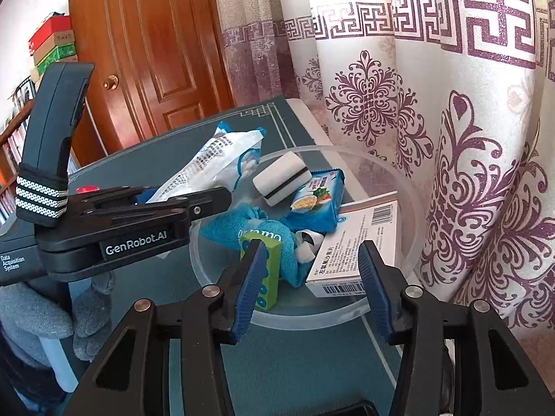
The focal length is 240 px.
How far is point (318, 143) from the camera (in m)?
0.380
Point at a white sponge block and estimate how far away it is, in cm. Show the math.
Position in the image: (281, 176)
Opposite edges: (260, 194), (303, 162)
Apparent size = sqrt((303 - 260)^2 + (194 - 162)^2) = 54 px
True size: about 5.9 cm
Distance = focal length * true size / apparent size = 240 * 5.9 / 54 = 26.2 cm
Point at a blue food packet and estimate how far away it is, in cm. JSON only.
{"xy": [318, 199], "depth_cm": 22.2}
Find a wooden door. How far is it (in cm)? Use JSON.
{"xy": [154, 55], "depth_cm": 76.1}
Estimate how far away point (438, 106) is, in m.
0.168
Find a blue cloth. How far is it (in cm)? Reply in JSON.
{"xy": [271, 234], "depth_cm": 18.0}
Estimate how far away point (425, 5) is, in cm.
13.4
